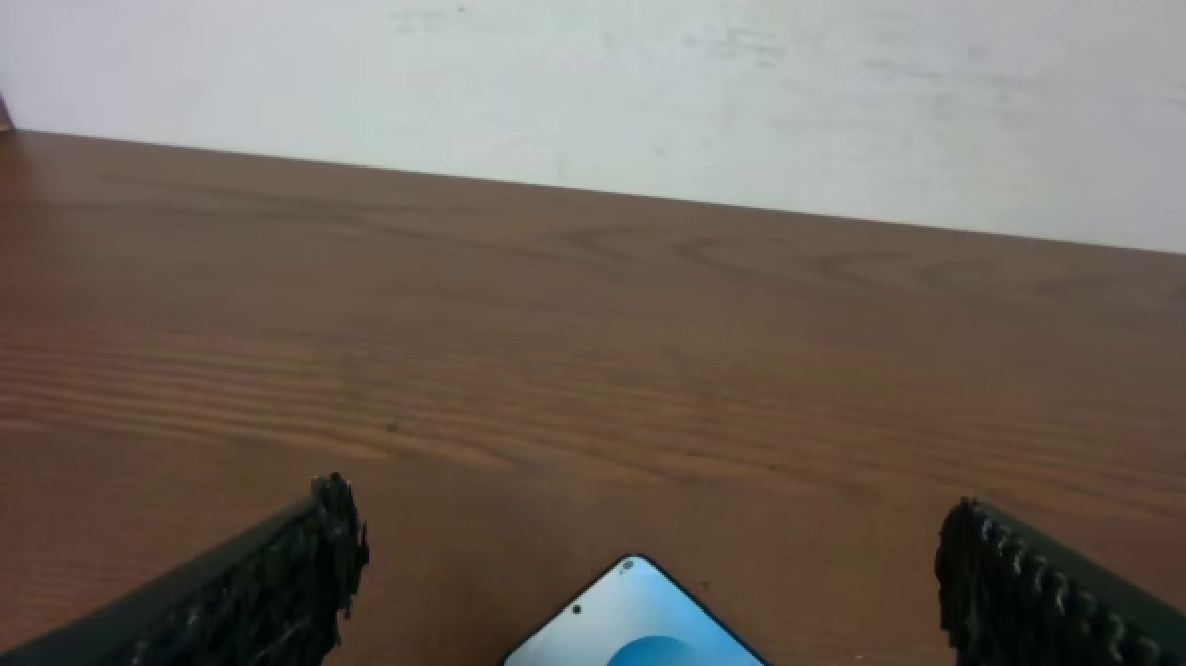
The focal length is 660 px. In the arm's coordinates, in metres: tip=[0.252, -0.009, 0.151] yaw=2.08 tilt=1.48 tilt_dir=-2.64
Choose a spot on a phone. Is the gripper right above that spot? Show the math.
Phone: at (634, 622)
Going straight down, the gripper lands: below the image
Error right in the image ≈ 0.012 m
Error up in the image ≈ 0.084 m
Image right, in the arm's axes = (cos(yaw), sin(yaw)) = (cos(2.08), sin(2.08)) = (-0.487, 0.873)
Image up, in the arm's axes = (-sin(yaw), cos(yaw)) = (-0.873, -0.487)
Move = error right × image right + error up × image up = 0.012 × (-0.487, 0.873) + 0.084 × (-0.873, -0.487) = (-0.079, -0.030) m
Goal = tip + move = (0.252, -0.009) + (-0.079, -0.030) = (0.173, -0.039) m
Length of the move = √((-0.079)² + (-0.030)²) = 0.085 m
Lined up (within 0.02 m)? 0.085 ≥ 0.02, so no
